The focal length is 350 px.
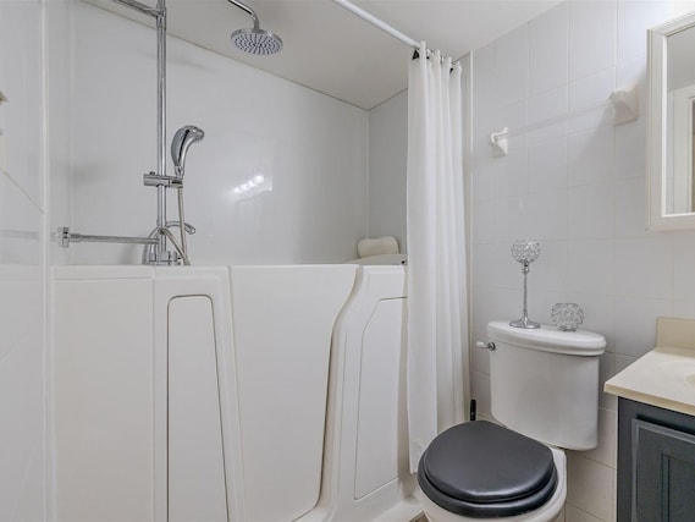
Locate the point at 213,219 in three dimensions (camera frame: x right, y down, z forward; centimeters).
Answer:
(-68, -21, 181)

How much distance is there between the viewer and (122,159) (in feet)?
5.19

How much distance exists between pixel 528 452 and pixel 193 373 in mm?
999

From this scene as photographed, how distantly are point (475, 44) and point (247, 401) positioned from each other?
183cm

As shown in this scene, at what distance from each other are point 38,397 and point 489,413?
164cm

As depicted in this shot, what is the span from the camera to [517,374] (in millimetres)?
1238

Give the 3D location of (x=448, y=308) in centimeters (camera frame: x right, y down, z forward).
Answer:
(45, 21, 152)

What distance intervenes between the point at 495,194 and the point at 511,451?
3.50 feet

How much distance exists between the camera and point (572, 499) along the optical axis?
4.24 ft

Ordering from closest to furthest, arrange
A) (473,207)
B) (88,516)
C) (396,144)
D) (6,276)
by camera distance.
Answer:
(6,276) < (88,516) < (473,207) < (396,144)

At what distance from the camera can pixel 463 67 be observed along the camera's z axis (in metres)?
1.76

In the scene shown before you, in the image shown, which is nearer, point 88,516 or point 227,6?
point 88,516

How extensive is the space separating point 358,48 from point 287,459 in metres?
1.80

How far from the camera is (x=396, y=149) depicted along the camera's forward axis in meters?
2.19

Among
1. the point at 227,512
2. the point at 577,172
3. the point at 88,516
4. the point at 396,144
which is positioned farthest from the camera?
the point at 396,144

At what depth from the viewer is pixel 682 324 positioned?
106 cm

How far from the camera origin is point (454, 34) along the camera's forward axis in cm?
159

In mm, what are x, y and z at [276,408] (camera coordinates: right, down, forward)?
(-225, 474, 1132)

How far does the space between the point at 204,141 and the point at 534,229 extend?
1613 mm

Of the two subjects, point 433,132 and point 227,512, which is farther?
point 433,132

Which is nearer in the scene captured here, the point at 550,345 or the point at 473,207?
the point at 550,345

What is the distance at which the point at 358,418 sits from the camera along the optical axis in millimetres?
1304

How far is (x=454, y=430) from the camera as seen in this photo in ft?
3.89
